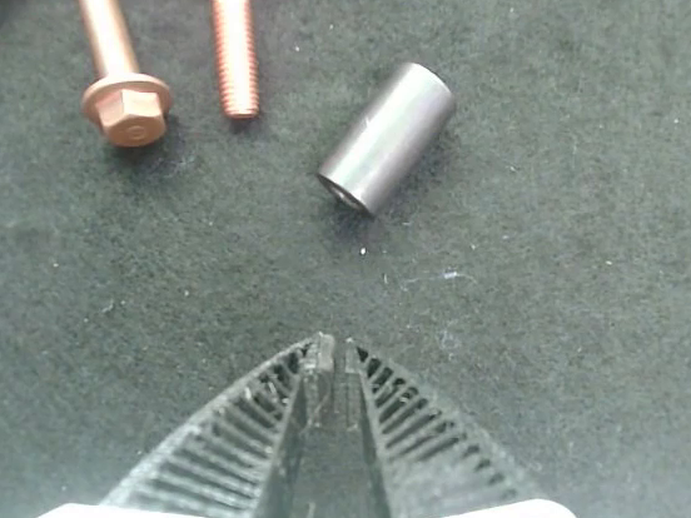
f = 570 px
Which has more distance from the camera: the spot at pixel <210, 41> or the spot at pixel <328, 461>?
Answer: The spot at pixel <210, 41> is farther.
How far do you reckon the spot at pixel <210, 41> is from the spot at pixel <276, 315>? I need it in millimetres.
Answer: About 78 mm.
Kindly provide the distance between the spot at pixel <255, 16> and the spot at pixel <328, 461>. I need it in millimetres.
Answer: Best guess: 119 mm.
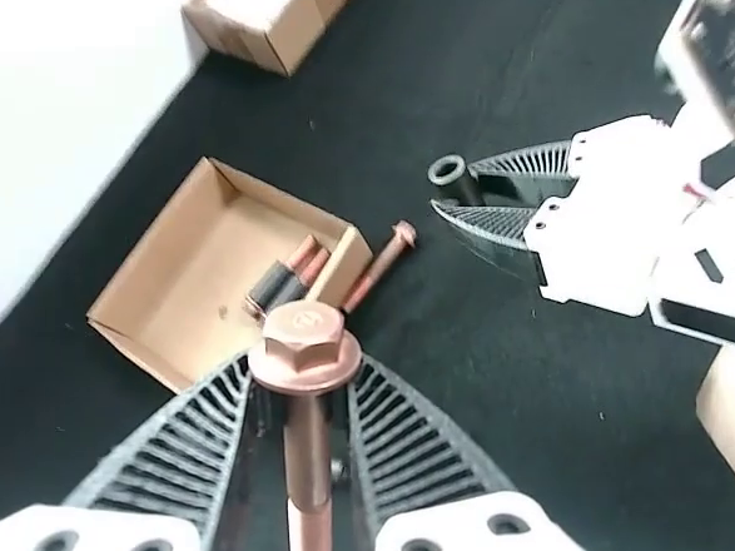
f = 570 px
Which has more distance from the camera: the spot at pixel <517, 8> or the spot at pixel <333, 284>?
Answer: The spot at pixel <517, 8> is farther.
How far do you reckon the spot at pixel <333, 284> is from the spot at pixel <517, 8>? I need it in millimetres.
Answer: About 335 mm.
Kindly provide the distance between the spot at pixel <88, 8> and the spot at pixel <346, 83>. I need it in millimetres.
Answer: Best guess: 245 mm.
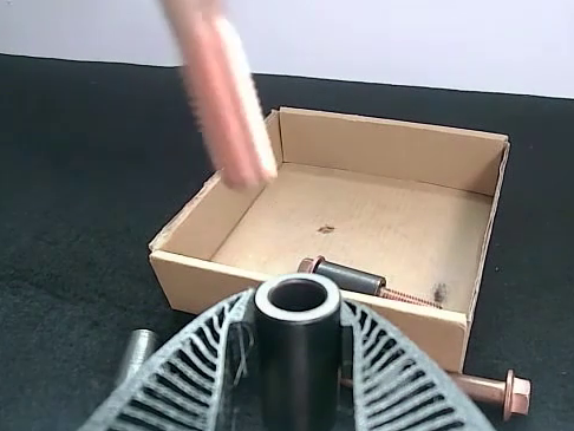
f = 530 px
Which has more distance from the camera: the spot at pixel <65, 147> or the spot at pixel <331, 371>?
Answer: The spot at pixel <65, 147> is farther.
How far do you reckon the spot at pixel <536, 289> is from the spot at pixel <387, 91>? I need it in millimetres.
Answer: About 261 mm.
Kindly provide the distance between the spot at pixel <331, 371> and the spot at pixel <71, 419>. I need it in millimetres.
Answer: Best guess: 188 mm.
